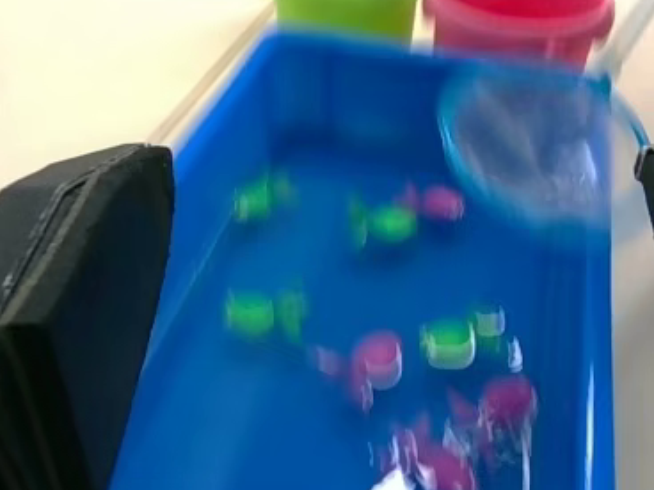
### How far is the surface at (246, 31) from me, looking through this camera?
0.542 m

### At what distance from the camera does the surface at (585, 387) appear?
0.213 m

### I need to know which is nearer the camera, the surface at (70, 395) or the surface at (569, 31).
The surface at (70, 395)

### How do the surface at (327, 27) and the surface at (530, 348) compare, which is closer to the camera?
The surface at (530, 348)

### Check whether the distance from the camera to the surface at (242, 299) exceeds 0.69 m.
No

